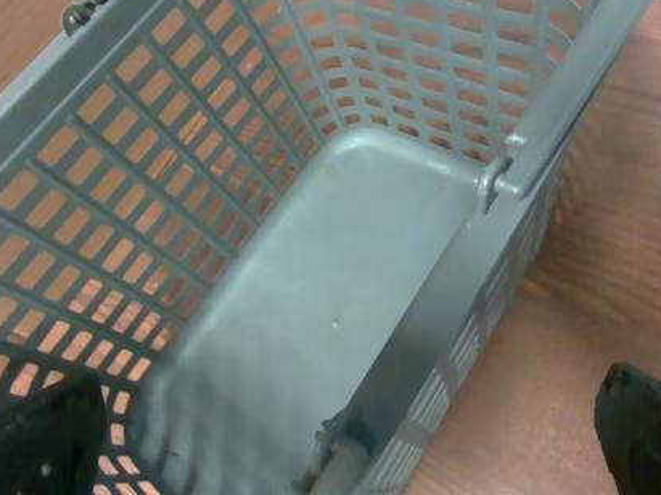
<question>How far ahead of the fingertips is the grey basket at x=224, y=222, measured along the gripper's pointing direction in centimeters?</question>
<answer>33.0 centimetres</answer>
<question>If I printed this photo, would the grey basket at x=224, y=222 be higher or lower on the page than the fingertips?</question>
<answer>Higher</answer>
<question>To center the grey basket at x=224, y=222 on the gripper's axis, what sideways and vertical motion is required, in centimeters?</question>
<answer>Left 10.8 centimetres, then down 14.0 centimetres</answer>
